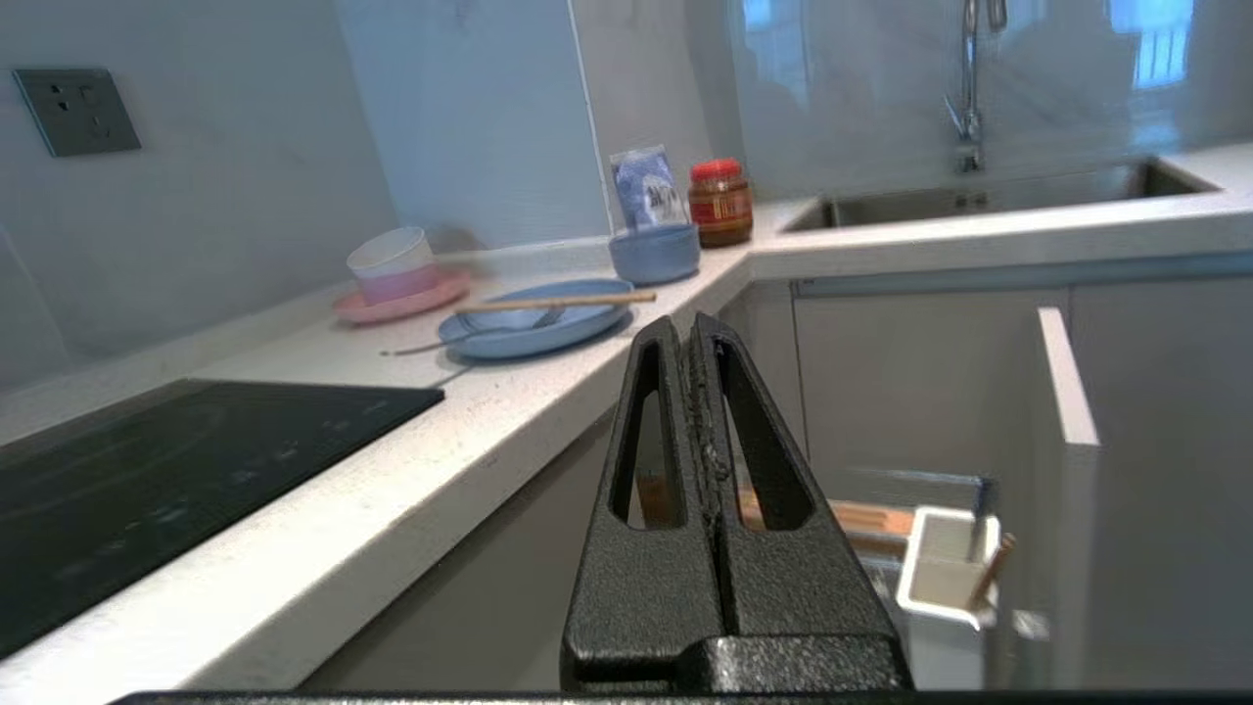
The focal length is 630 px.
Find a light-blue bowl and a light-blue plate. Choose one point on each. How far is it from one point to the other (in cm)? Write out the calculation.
Light-blue bowl: at (654, 253), depth ≈ 73.4 cm
Light-blue plate: at (497, 339), depth ≈ 55.5 cm
Gap in the image plane ≈ 18.1 cm
Depth gap = 73.4 - 55.5 = 17.9 cm
Total distance = √(gap in the image plane² + depth gap²) = √(18.1² + 17.9²) = 25.5 cm
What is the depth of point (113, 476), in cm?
47.1
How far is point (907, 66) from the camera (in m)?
1.134
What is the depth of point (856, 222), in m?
1.186
